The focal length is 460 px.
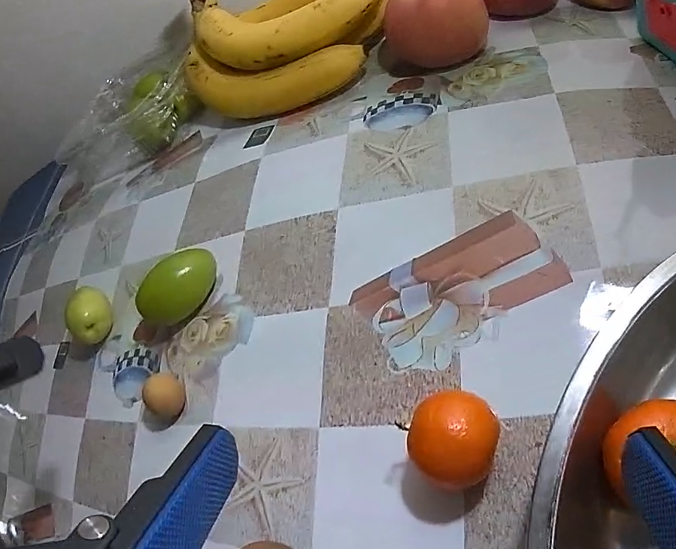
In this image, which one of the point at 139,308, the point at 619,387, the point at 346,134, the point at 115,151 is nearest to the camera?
the point at 619,387

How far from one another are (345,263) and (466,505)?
0.441 feet

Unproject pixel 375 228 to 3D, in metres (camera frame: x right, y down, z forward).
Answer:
(0.020, -0.025, 0.244)

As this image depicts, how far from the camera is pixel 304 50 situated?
1.012ft

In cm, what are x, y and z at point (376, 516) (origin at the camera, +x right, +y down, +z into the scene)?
(1.3, 9.9, 17.1)

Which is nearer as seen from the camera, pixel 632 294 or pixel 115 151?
pixel 632 294

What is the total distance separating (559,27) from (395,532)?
0.334 m

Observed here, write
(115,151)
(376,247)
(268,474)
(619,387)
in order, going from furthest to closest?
(115,151) → (376,247) → (268,474) → (619,387)

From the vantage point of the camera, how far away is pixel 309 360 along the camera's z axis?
0.731 ft

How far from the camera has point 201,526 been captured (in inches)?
3.44

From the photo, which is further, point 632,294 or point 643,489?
point 632,294

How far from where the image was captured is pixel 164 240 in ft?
1.088

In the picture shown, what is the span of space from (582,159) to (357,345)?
5.83 inches

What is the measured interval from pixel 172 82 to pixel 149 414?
0.276m

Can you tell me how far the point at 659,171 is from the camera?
7.19 inches

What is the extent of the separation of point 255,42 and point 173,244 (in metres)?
0.159

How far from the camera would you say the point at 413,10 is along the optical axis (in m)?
0.260

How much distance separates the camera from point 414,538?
0.160 metres

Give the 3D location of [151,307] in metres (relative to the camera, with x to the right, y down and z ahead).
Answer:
(-0.112, 0.018, 0.259)

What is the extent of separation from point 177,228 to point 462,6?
0.816 ft

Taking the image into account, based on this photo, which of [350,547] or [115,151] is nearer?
[350,547]

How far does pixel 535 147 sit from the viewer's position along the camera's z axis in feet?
0.733

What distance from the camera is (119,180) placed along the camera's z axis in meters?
0.431
